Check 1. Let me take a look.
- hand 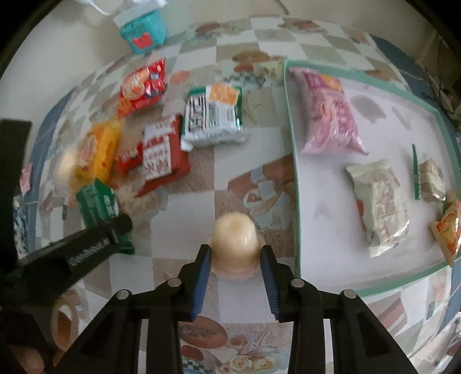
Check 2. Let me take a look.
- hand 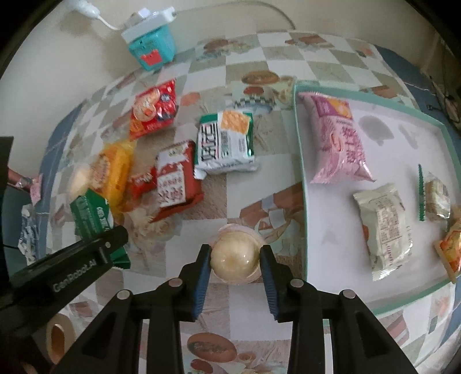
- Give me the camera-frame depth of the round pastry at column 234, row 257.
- 103 mm
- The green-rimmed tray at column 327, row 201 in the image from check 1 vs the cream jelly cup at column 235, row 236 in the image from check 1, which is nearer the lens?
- The cream jelly cup
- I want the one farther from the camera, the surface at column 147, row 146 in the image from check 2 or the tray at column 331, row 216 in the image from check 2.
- The surface at column 147, row 146 in the image from check 2
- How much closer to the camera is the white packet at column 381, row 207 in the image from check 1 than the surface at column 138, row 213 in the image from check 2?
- 74 mm
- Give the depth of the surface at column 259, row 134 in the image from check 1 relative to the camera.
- 161 mm
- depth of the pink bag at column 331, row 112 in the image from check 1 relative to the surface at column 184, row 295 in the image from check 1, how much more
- 46 mm
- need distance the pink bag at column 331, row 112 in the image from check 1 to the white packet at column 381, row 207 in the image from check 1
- 90 mm
